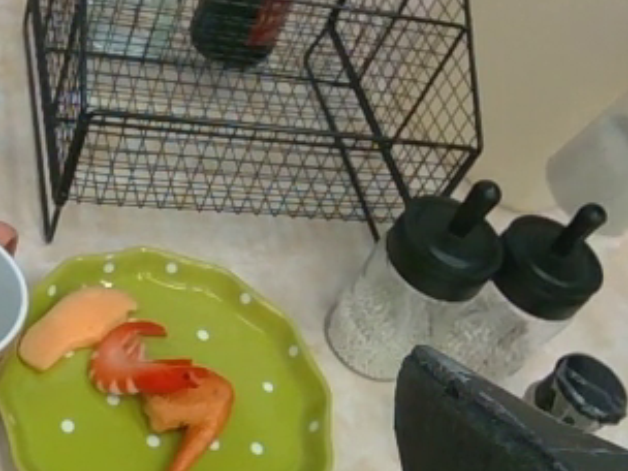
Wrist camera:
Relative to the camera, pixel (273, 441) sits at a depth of 512 mm.
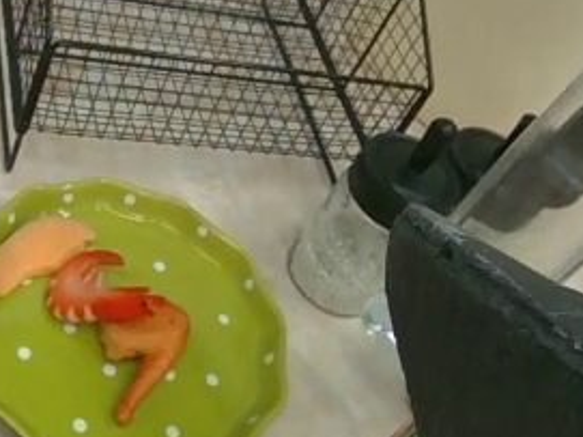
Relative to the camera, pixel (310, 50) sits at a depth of 786 mm.
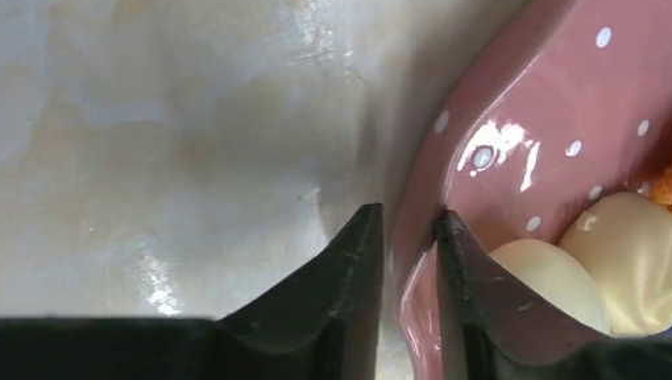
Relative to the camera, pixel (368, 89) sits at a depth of 145 mm.
